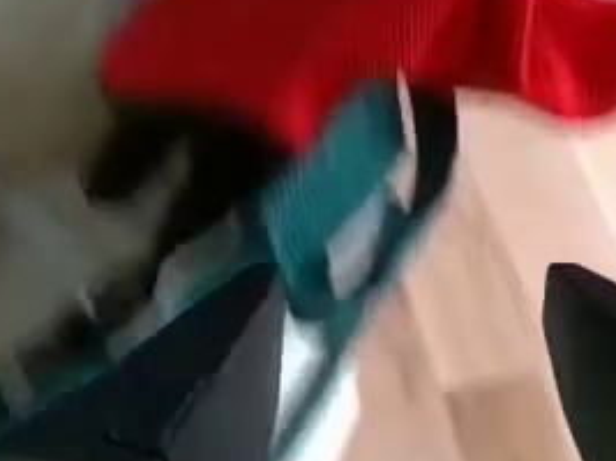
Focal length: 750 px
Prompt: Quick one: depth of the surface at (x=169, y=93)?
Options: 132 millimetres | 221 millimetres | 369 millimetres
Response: 132 millimetres

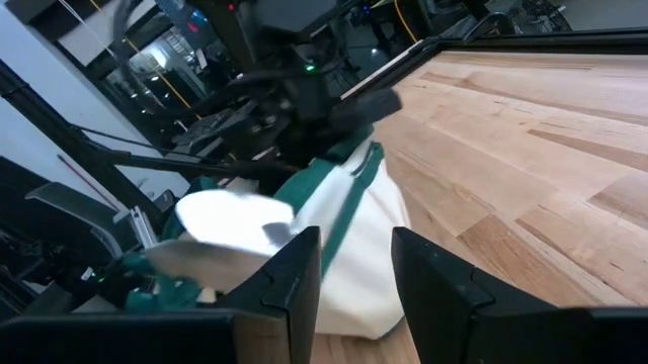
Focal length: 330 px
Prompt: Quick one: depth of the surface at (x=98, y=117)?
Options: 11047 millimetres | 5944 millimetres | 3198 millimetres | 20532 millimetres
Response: 3198 millimetres

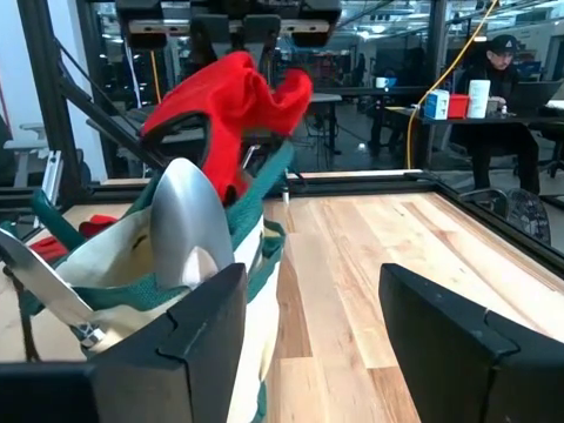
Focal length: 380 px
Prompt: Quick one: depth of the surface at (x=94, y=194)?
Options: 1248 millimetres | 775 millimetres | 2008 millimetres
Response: 775 millimetres

